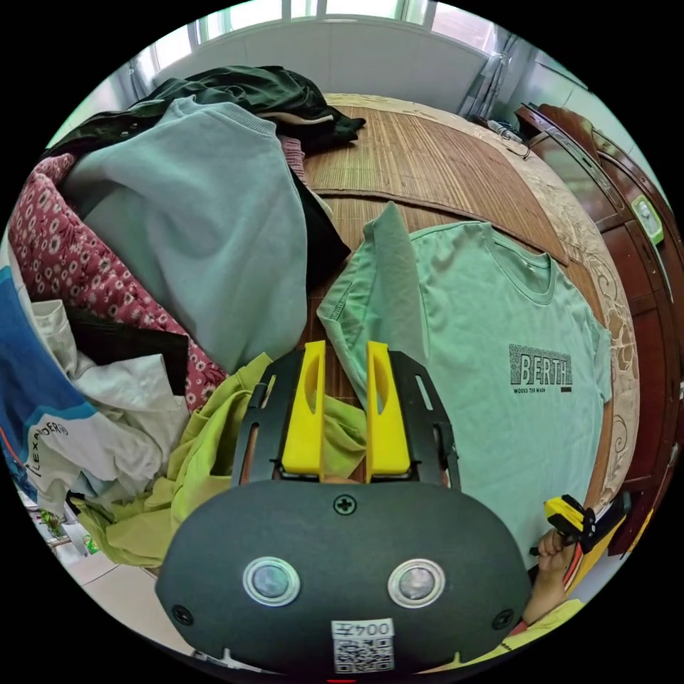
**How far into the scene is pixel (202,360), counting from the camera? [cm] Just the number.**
16.5

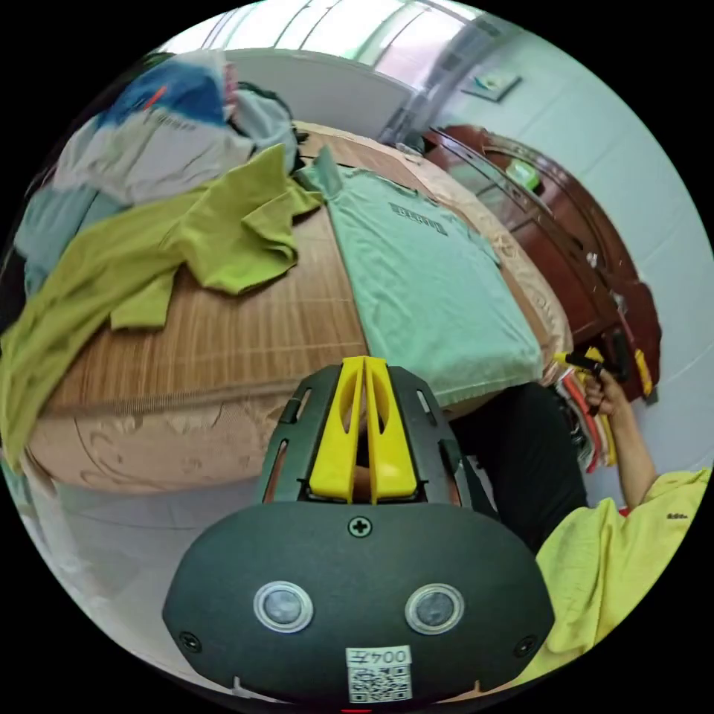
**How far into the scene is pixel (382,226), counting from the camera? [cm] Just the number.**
45.1

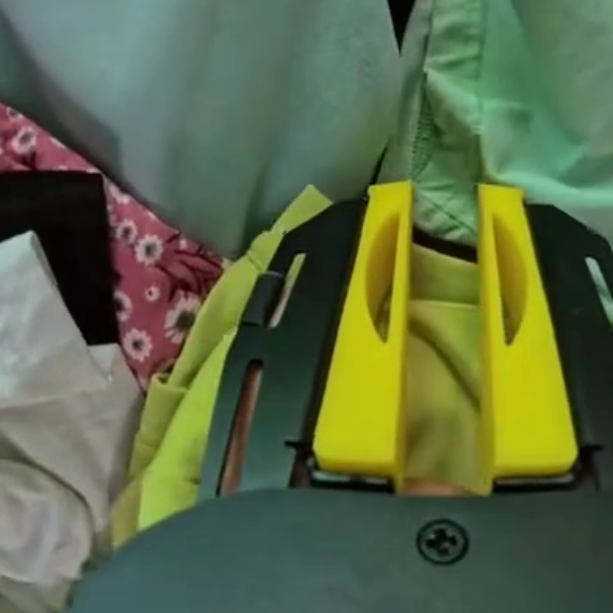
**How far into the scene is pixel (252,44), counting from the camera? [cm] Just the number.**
14.3

